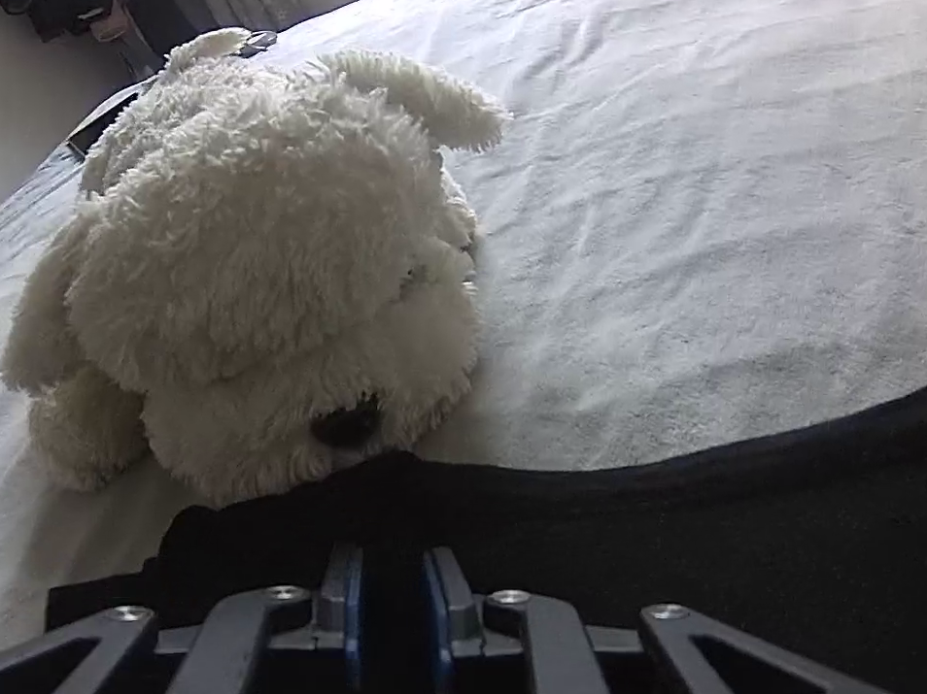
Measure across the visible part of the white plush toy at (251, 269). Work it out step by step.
Physical size ≈ 13.3 cm
Endpoints: (48, 245), (472, 296)
Apparent size = √((472 − 48)² + (296 − 245)²) = 427 px
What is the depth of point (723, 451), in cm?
15.7
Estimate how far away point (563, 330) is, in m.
0.228
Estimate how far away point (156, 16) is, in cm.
204.9
